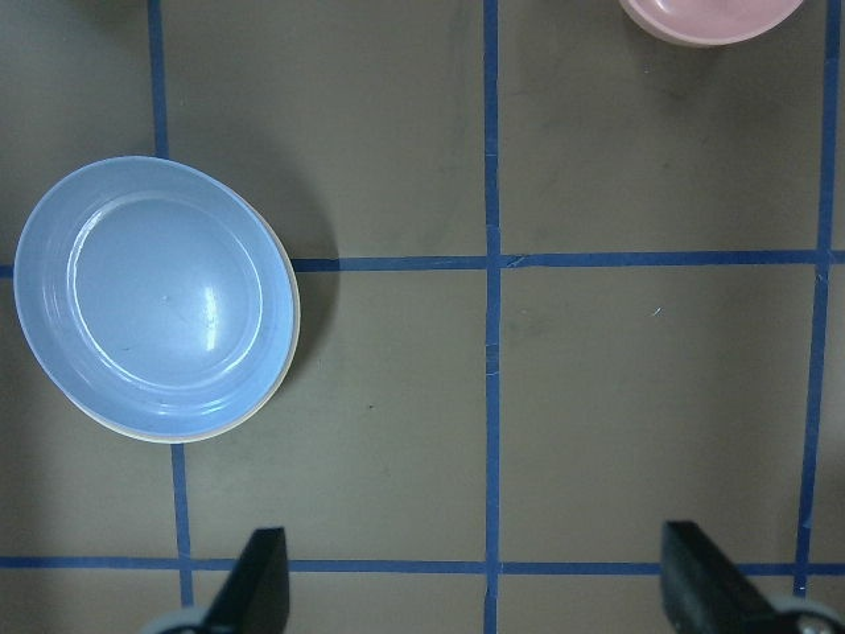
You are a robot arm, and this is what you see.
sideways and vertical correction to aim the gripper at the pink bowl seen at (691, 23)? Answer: right: 167 millimeters, up: 232 millimeters
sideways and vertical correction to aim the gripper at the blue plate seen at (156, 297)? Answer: left: 218 millimeters, up: 42 millimeters
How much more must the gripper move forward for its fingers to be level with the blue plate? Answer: 308 millimeters
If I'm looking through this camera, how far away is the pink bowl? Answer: 417 millimeters
